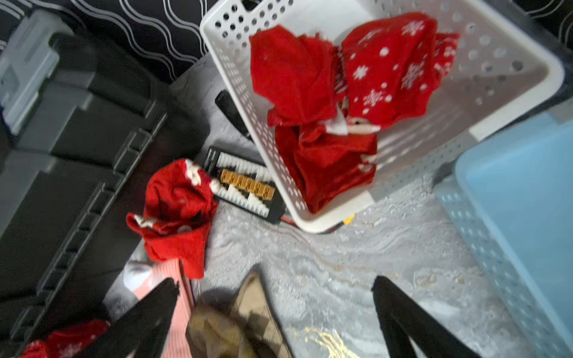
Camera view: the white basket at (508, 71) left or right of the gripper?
Right
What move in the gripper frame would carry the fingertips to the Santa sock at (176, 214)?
147mm left / 85mm down / 170mm forward
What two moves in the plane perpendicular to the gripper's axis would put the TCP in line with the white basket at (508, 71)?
177mm right / 86mm up
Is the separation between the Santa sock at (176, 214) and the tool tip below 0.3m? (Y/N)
Y
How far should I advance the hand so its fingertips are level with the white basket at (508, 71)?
Roughly 111mm
